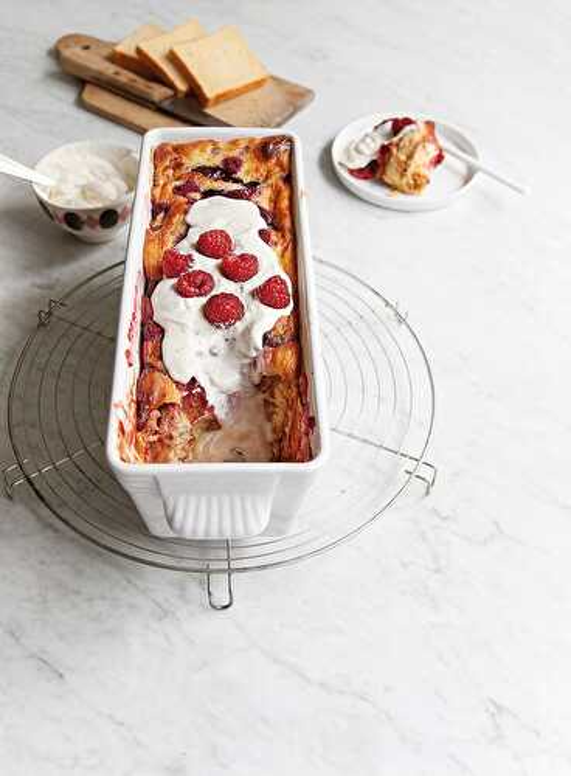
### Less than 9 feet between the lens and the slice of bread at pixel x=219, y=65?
Yes

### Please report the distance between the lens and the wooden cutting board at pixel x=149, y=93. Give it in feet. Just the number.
4.3

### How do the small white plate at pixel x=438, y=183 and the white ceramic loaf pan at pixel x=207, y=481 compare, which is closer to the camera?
white ceramic loaf pan

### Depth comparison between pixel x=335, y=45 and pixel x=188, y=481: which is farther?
pixel x=335, y=45

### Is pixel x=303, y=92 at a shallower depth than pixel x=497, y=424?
No

